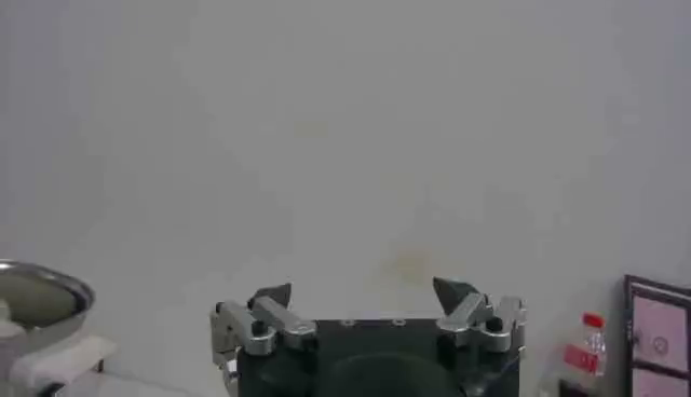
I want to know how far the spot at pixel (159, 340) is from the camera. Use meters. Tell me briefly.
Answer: Depth: 0.646 m.
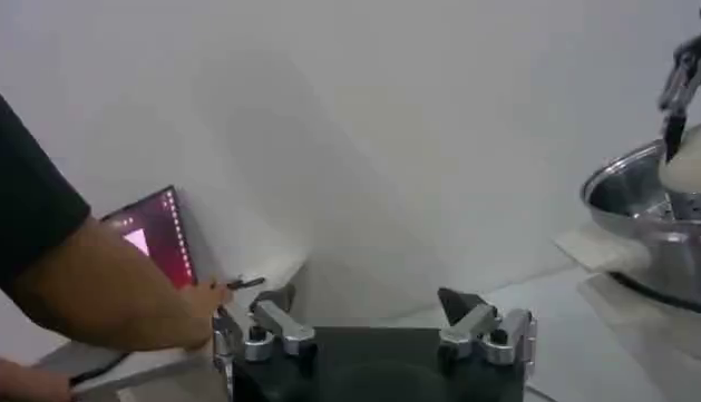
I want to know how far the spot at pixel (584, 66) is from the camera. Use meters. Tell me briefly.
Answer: Depth: 0.578 m.
